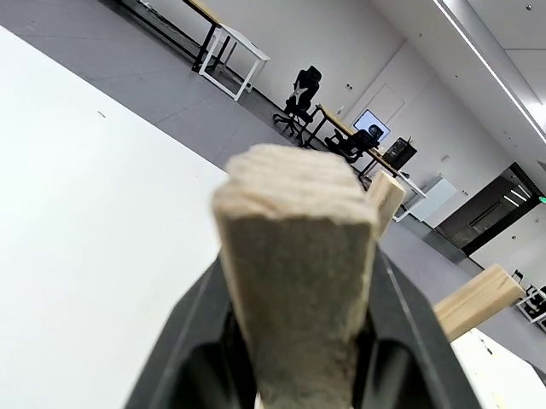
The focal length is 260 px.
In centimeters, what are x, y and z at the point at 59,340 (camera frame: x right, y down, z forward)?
(-18.2, 9.8, 20.5)

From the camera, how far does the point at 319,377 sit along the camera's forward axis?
0.064 meters

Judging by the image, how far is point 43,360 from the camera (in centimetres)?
19.1

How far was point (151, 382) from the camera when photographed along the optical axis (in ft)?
0.161

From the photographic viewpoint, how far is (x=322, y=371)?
0.063 metres

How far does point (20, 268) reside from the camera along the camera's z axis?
0.728 ft

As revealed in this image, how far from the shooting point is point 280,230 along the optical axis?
0.050 metres

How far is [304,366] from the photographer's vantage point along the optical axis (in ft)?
0.204

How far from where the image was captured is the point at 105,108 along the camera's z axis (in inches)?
18.10

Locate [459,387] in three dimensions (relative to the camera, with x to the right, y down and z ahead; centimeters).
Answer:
(3.1, 3.1, 4.6)

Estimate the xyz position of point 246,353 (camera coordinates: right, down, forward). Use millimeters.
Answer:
(-10, 32, 62)

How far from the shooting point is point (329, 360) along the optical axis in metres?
0.061
